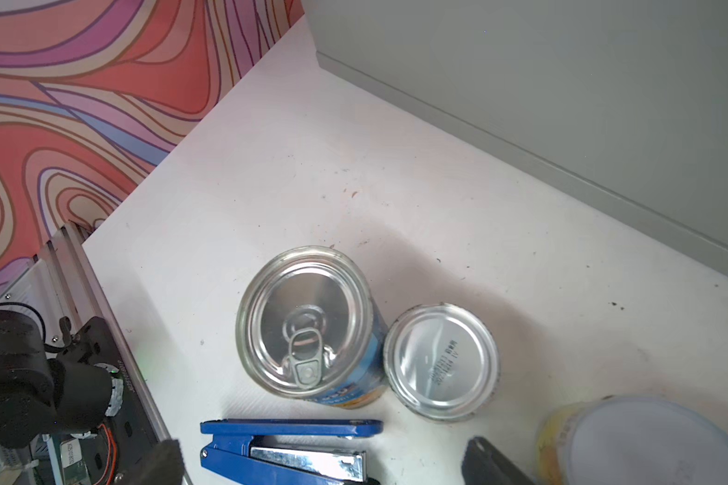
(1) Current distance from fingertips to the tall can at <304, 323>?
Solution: About 9.4 cm.
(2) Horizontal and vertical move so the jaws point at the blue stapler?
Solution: 2.2 cm left, 13.7 cm down.
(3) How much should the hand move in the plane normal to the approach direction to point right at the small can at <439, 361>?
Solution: 7.1 cm right, 3.6 cm down.
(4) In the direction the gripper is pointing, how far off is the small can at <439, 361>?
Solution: About 8.1 cm.
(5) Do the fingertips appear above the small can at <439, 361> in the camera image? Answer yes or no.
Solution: No.
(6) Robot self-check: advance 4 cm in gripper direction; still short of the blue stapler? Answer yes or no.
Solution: Yes.
